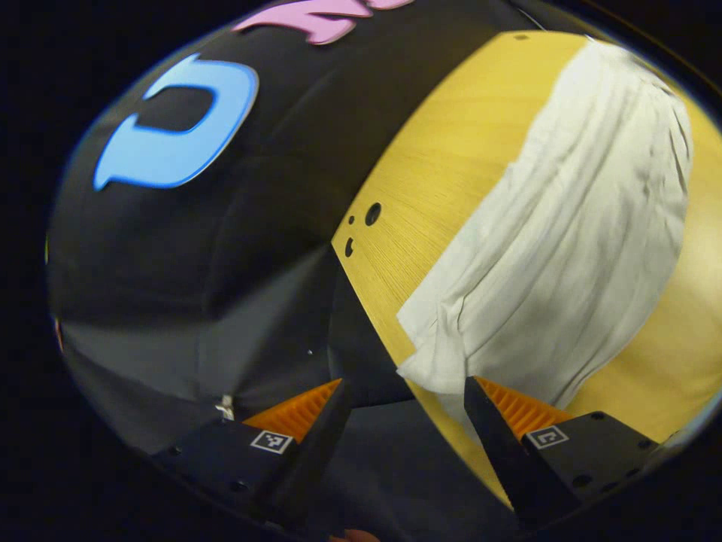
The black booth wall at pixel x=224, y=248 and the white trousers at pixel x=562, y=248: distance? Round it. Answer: 54 cm
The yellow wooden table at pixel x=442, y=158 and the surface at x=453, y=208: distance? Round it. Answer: 13 cm
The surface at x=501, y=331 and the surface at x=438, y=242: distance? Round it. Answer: 17 cm
